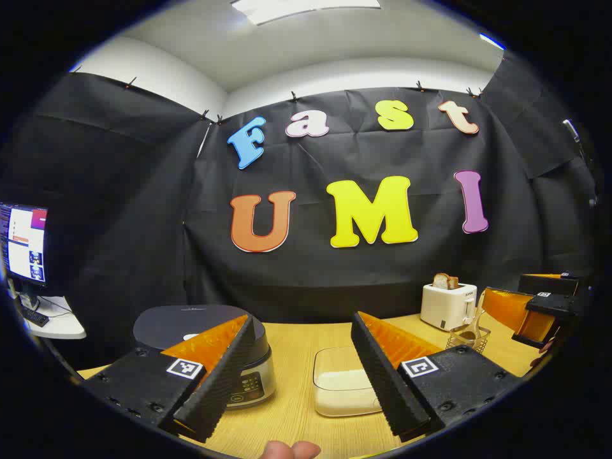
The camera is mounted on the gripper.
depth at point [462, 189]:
616 mm
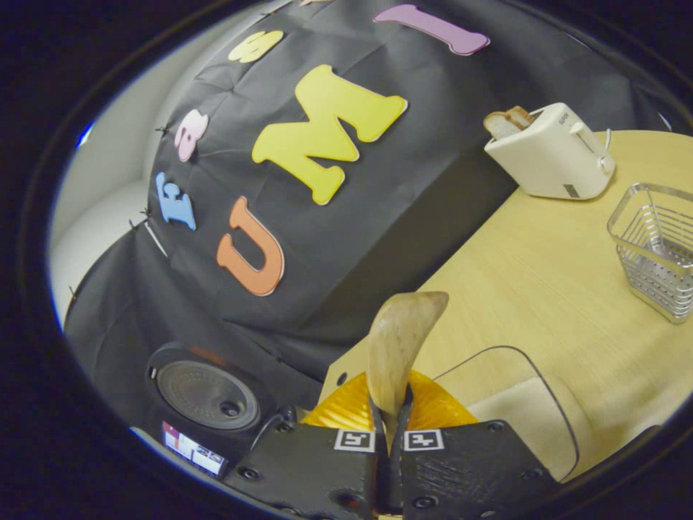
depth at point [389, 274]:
652 mm
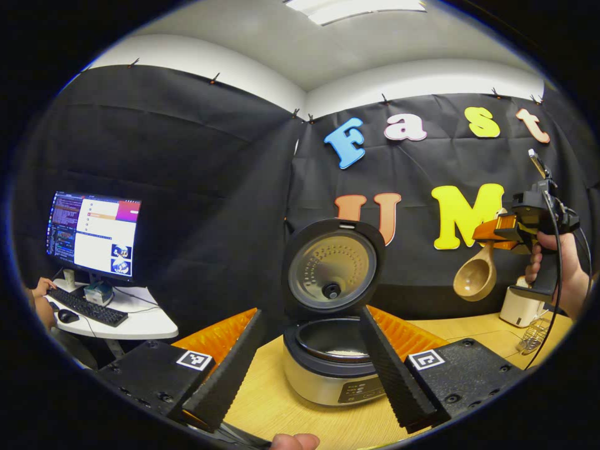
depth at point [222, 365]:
66 mm
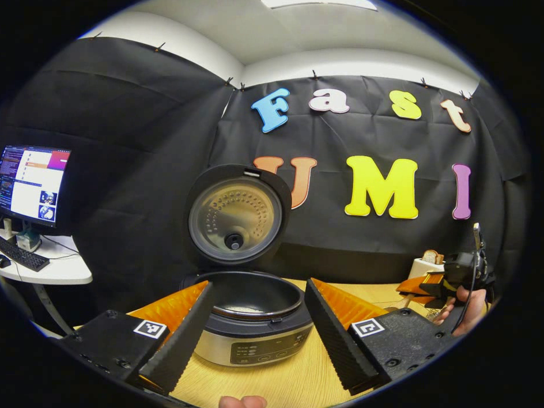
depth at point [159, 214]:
760 mm
